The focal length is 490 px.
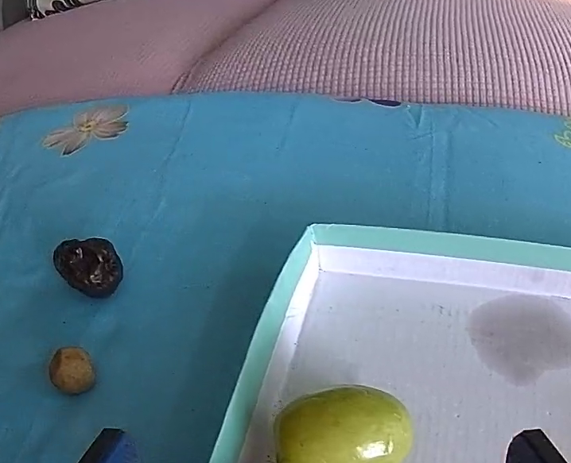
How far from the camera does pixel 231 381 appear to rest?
0.21 metres

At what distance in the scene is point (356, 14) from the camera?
20.69 inches

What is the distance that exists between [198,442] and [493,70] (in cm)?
40.5

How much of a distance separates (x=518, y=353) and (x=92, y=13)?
846mm

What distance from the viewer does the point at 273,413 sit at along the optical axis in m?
0.19

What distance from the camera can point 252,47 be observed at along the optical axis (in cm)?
51.8

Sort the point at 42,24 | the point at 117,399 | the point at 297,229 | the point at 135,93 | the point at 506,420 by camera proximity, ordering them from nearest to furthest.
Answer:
the point at 506,420 → the point at 117,399 → the point at 297,229 → the point at 135,93 → the point at 42,24

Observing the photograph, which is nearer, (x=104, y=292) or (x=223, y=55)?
(x=104, y=292)

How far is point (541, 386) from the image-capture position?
18.3 centimetres

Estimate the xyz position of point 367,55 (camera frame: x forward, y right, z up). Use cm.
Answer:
(45.8, 7.8, 17.6)

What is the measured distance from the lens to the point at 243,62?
500 millimetres

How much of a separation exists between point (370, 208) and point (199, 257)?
10.5cm

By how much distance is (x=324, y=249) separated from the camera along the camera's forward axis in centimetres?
24.2

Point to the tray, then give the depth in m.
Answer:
[290, 310], 0.221 m

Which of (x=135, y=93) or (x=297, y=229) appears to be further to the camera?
(x=135, y=93)

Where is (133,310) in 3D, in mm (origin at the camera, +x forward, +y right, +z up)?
(256, -84, -41)

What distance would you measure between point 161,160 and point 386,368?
0.24m

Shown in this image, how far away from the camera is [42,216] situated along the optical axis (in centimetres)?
33.3
